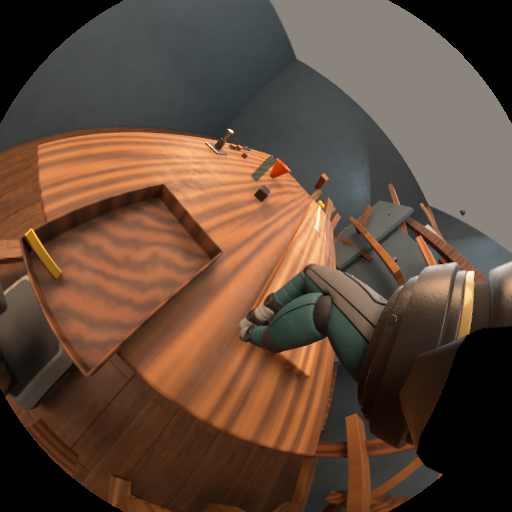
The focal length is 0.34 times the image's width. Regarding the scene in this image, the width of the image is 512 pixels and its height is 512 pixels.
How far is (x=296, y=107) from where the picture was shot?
93.34 inches

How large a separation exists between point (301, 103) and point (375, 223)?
102.78 inches

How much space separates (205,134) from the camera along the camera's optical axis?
9.073ft

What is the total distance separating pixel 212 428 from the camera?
0.59 m

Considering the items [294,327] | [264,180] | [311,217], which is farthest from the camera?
[311,217]

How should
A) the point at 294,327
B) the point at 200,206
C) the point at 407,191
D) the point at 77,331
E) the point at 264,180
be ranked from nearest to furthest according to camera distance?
the point at 294,327, the point at 77,331, the point at 200,206, the point at 264,180, the point at 407,191

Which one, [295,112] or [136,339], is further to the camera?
[295,112]

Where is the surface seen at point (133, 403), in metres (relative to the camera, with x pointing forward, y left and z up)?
(0.450, 0.572, -0.688)

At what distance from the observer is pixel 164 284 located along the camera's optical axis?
245 millimetres

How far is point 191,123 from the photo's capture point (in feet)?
7.26

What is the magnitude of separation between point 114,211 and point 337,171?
11.066ft

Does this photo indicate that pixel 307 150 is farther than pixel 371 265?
Yes

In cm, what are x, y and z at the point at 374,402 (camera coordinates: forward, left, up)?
(2.4, -2.9, -3.6)

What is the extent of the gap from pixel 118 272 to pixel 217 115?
3.52m

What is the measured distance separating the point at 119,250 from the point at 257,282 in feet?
0.98

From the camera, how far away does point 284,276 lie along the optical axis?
443 mm

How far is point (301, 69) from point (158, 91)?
2.72 meters

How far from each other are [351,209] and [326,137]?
4.758 feet

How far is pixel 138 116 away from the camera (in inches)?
52.60

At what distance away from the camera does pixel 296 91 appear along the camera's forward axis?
2.19 metres

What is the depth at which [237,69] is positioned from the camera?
5.133ft

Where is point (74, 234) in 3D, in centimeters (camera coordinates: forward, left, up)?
(16.0, 27.9, 3.3)

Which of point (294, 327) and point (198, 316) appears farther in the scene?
point (198, 316)
